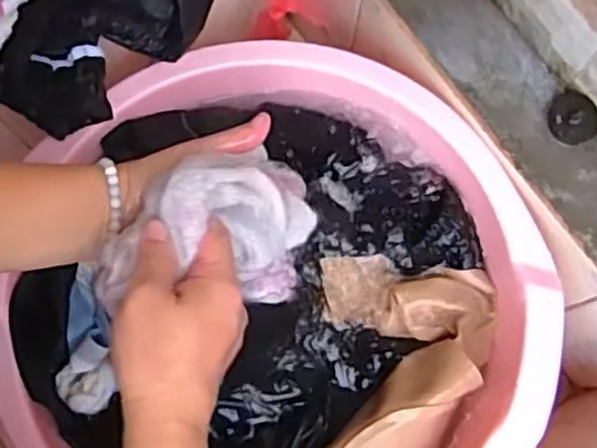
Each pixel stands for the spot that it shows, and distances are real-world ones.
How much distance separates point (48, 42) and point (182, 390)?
28.1cm

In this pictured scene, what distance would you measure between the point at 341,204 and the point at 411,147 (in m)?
0.073

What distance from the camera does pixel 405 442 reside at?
53.1 cm

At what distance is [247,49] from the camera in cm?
57.0

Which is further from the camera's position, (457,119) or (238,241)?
(457,119)

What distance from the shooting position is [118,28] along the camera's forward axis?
54.1 centimetres

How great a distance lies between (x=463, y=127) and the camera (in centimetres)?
56.8

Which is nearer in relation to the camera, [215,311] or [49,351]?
[215,311]

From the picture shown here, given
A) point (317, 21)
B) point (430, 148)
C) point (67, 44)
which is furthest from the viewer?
point (317, 21)

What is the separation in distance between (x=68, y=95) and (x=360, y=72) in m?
0.219

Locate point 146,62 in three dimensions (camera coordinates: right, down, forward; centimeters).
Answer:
(-11.6, -12.3, 56.6)

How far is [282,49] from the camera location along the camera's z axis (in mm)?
572

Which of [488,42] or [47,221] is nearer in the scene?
[47,221]

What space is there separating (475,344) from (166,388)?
28.5 cm

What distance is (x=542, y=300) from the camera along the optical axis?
20.82 inches

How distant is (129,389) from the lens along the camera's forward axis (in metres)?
0.362

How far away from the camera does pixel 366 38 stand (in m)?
0.591

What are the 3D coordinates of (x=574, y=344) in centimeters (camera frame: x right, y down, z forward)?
(23.6, 10.4, 63.4)

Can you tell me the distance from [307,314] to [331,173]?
0.381 ft

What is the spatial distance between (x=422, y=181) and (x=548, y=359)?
167 mm

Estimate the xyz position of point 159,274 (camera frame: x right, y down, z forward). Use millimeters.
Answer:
(-74, 27, 393)

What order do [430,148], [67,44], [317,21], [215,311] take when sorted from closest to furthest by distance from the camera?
[215,311] < [67,44] < [430,148] < [317,21]

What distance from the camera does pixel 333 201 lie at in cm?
59.0
